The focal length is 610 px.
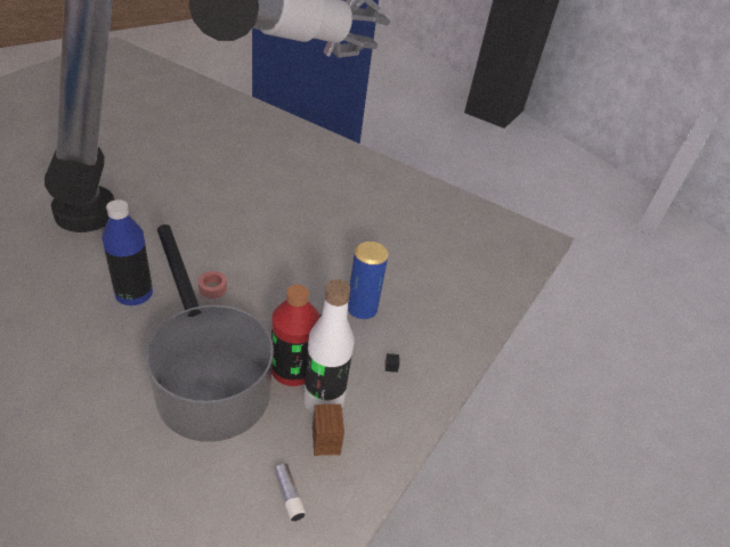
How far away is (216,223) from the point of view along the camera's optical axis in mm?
1157

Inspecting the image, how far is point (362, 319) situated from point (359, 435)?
21.9 centimetres

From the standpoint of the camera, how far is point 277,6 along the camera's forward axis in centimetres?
79.9

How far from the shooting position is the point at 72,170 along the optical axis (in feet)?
3.315

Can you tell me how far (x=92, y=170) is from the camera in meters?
1.038

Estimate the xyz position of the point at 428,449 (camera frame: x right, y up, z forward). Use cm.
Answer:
(8.8, -24.7, 85.5)

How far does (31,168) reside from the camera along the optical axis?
1217 millimetres

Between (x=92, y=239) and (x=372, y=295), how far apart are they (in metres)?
0.527

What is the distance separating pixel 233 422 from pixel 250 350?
0.460ft

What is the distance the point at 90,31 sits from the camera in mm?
876

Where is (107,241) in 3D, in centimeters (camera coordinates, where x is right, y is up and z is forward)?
(-38.7, 4.9, 89.4)

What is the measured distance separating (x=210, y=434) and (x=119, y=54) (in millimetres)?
1258

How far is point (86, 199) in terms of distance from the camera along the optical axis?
1055 millimetres

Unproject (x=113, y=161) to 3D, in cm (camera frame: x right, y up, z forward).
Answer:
(-53.6, 23.9, 126.8)

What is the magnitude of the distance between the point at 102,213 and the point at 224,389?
44.6cm

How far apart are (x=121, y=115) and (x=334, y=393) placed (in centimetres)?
94.6

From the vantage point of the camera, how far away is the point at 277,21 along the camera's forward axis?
0.813 metres

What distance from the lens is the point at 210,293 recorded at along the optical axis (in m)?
1.005
